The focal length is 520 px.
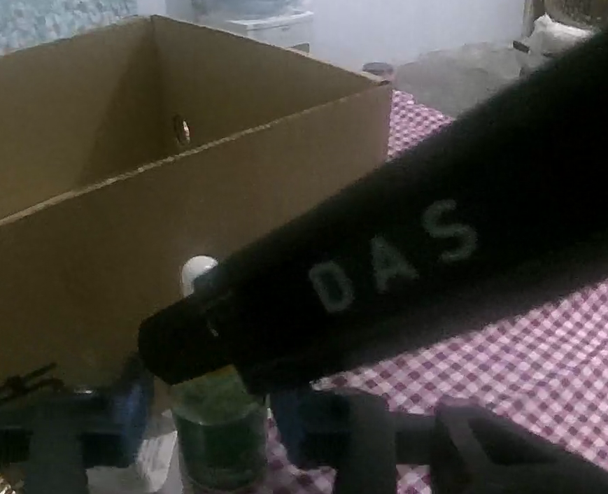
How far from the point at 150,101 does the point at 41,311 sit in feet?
0.804

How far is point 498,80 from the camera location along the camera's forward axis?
2090mm

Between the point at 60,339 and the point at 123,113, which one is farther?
the point at 123,113

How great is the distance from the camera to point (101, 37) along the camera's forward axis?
318 mm

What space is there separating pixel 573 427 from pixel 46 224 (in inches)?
9.37

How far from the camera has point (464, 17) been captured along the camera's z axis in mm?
2269

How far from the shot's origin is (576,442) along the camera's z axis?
0.208 meters

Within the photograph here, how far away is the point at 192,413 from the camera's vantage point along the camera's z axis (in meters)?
0.148

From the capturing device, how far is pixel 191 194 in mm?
175

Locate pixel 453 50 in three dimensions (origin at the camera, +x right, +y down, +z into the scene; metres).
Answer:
(0.741, -0.925, 2.321)

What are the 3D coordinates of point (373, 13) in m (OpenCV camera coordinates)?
(0.296, -0.896, 1.888)

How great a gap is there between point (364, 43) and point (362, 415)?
202.3 cm

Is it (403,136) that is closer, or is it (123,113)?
(123,113)

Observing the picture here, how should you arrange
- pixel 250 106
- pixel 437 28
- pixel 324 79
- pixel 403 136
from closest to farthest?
pixel 324 79
pixel 250 106
pixel 403 136
pixel 437 28

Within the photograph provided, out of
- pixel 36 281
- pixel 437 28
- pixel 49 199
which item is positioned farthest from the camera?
pixel 437 28

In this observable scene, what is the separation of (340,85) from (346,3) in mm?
1771

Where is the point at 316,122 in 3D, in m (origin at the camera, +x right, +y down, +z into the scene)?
(0.006, -0.047, 0.196)

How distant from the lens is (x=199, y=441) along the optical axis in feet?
0.501

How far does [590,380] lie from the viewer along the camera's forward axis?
0.240 meters

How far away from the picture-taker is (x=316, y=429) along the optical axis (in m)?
0.100

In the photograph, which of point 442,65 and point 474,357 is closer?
point 474,357

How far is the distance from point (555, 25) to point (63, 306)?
2.412 ft

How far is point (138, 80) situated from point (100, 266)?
0.753 ft
